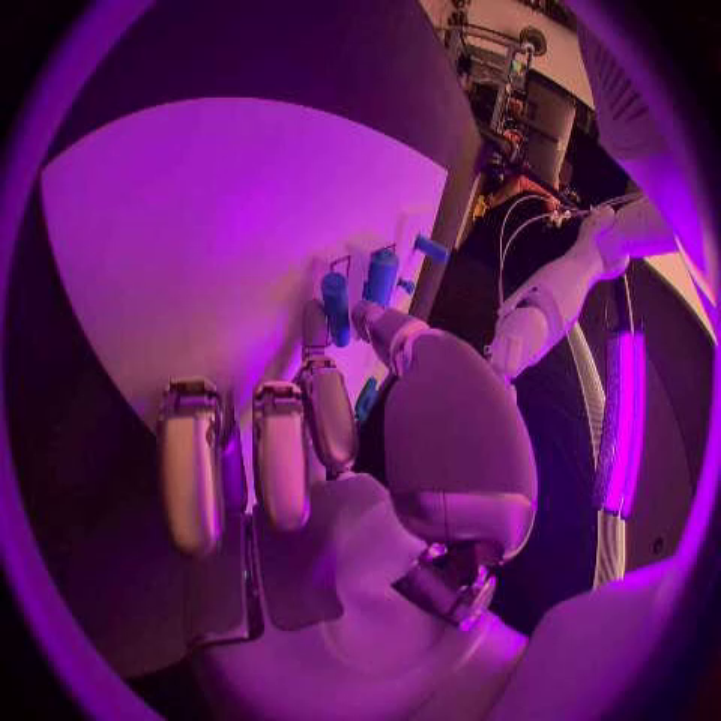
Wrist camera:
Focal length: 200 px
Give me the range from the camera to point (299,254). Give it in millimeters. I'd estimate 104 mm.
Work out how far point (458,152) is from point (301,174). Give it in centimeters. About 35.1 cm apart.
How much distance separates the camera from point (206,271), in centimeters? 6.5 cm.
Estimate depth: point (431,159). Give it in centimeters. 18.5 cm from the camera.
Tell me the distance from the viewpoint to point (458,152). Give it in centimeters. Point (458,152) sits about 25.7 cm away.
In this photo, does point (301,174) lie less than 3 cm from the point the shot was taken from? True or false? False.
